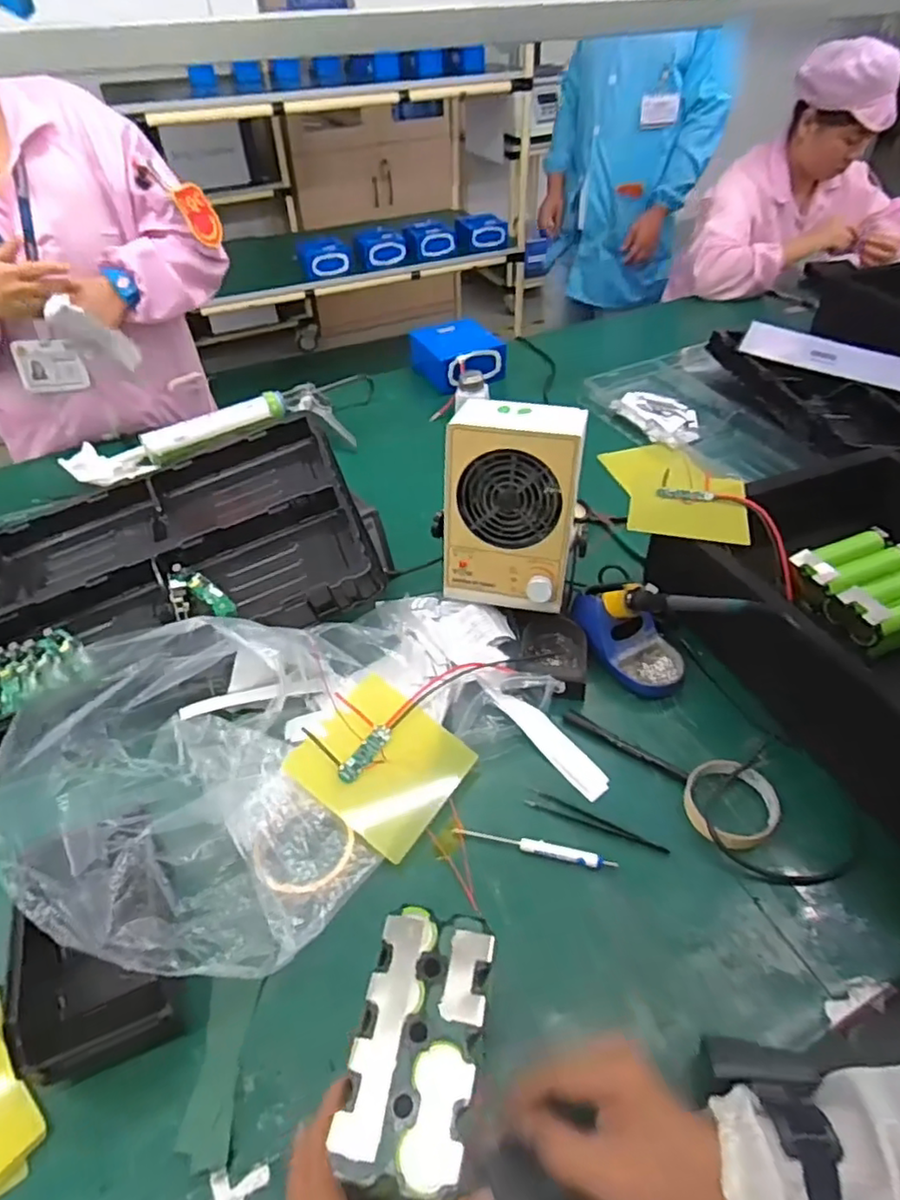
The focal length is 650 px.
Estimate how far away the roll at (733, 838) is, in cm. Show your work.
Opposite edges: (682, 806), (781, 806)
True size parallel to the image plane ~ 9.3 cm
Apparent size = 781 - 682 = 99 px
Depth = focal length * true size / apparent size = 650 * 9.3 / 99 = 61.1 cm
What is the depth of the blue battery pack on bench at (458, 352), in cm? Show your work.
Opposite edges: (409, 357), (507, 357)
True size parallel to the image plane ~ 19.2 cm
Apparent size = 507 - 409 = 98 px
Depth = focal length * true size / apparent size = 650 * 19.2 / 98 = 127.3 cm
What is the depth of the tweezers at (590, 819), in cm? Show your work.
Opposite edges: (531, 796), (669, 849)
True size parallel to the image plane ~ 13.9 cm
Apparent size = sqrt((669 - 531)**2 + (849 - 796)**2) = 148 px
Depth = focal length * true size / apparent size = 650 * 13.9 / 148 = 61.0 cm
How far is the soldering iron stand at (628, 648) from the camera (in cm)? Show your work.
Opposite edges: (590, 592), (664, 697)
True size parallel to the image plane ~ 14.7 cm
Apparent size = sqrt((664 - 590)**2 + (697 - 592)**2) = 128 px
Depth = focal length * true size / apparent size = 650 * 14.7 / 128 = 74.6 cm
